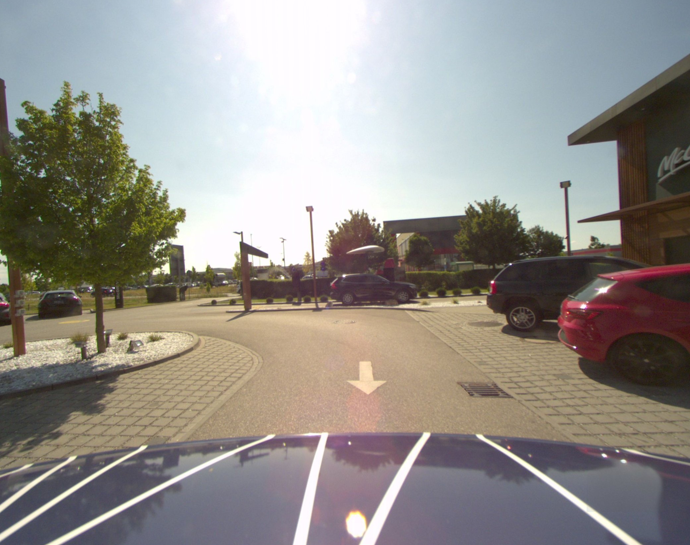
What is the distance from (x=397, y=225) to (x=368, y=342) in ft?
181

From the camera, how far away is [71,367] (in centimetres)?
541

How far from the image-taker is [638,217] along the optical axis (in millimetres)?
17290

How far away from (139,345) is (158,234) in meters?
3.23

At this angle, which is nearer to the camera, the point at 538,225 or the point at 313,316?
the point at 313,316

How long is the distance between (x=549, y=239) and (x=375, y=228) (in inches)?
1621

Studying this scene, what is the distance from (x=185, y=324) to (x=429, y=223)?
55.3m

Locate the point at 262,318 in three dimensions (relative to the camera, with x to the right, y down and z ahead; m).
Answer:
(-3.51, 1.92, 12.40)

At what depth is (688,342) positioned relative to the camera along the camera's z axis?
3661mm

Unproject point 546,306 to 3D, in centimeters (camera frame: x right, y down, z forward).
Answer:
(431, 74, 679)

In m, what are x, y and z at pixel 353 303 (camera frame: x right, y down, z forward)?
(0.37, 1.64, 15.79)

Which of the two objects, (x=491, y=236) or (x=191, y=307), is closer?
(x=191, y=307)

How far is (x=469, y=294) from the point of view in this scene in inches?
754

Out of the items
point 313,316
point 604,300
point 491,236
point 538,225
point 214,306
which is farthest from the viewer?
point 538,225

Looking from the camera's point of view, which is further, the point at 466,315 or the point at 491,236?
the point at 491,236

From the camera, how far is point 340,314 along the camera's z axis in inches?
496

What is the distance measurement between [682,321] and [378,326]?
6.63 metres

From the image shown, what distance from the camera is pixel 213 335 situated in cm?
869

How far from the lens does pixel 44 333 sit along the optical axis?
10058 mm

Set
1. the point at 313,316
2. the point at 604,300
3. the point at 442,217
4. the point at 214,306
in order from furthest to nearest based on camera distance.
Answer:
the point at 442,217, the point at 214,306, the point at 313,316, the point at 604,300

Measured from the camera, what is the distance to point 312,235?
19133 millimetres

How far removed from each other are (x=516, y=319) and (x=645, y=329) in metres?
3.91

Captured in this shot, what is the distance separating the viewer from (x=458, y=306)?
42.6 feet
